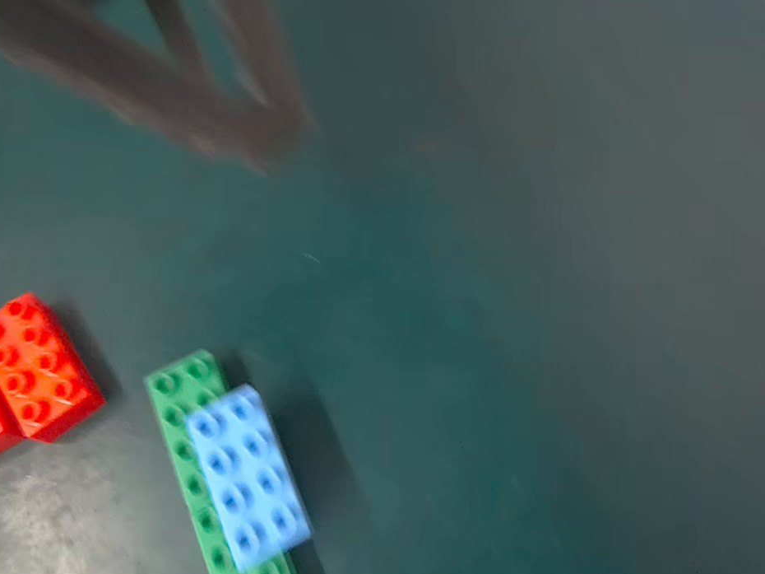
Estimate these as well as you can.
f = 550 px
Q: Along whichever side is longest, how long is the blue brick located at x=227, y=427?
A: 2.8 inches.
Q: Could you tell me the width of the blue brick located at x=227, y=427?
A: Something like 1.3 inches.
